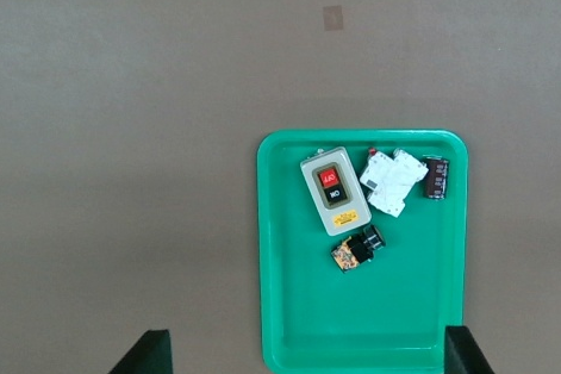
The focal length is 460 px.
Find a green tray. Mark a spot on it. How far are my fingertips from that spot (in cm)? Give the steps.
Where the fingertips would meet: pixel (310, 336), depth: about 16.4 cm
Green tray: pixel (372, 320), depth: about 63.3 cm
Ahead = object depth - fingertip depth = 63.3 - 16.4 = 46.9 cm
Right of the fingertips: about 5.5 cm
Down from the fingertips: about 15.6 cm
Straight-line distance = sqrt(ahead^2 + right^2 + down^2) = sqrt(46.9^2 + 5.5^2 + 15.6^2) = 49.7 cm
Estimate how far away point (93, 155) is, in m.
0.597
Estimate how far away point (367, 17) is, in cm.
57.8
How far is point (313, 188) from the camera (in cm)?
55.4
